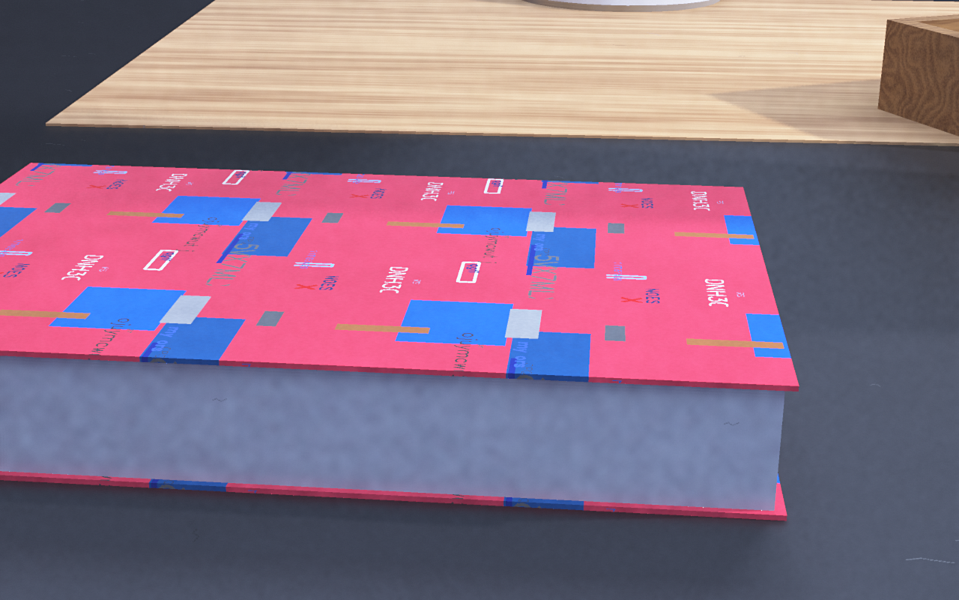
Query: Which one is more in the foreground, the spot at (674, 469) or the spot at (677, 238)?
[A] the spot at (677, 238)
[B] the spot at (674, 469)
Result: [B] the spot at (674, 469)
Query: What is the depth value of the book at (391, 339)?
[A] 265 mm
[B] 176 mm
Result: [A] 265 mm
Query: Let me know the depth of the spot at (566, 414).
[A] 174 mm
[B] 373 mm
[C] 255 mm
Result: [C] 255 mm
Query: How far is the spot at (703, 523) from me, looking through this camera?
[A] 128 mm
[B] 255 mm
Result: [B] 255 mm
